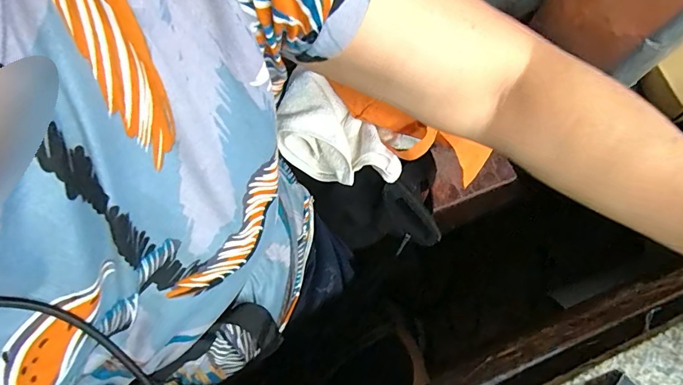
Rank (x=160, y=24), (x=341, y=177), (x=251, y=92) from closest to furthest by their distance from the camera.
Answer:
(x=160, y=24) → (x=251, y=92) → (x=341, y=177)

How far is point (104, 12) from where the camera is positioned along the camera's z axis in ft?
0.509

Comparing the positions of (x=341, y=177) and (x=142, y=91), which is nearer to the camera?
(x=142, y=91)

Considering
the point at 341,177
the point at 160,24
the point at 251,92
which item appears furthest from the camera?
the point at 341,177

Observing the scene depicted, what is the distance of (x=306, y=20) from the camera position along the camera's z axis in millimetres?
198

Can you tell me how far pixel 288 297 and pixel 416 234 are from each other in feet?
0.577

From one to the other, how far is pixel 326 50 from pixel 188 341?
9.78 inches

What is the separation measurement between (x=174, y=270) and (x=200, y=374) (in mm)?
174

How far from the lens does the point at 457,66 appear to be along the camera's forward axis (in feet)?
0.763

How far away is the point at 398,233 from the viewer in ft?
1.683

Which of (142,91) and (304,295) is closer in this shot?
(142,91)

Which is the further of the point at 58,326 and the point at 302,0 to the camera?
the point at 58,326

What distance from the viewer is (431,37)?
8.84 inches

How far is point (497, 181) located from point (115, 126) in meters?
0.522

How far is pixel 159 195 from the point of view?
0.221m

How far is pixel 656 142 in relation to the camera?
252 millimetres

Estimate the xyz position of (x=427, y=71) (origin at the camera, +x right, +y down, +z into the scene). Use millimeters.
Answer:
(50, -69, 235)

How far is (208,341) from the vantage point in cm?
36.7

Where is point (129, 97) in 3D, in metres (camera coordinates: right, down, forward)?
(-0.094, -0.042, 0.182)

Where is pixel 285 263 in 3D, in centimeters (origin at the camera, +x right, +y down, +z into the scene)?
(-5.8, 7.3, 42.1)

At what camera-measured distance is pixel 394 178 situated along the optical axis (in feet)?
1.606

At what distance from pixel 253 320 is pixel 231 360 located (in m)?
0.067

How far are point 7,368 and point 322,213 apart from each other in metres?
0.352
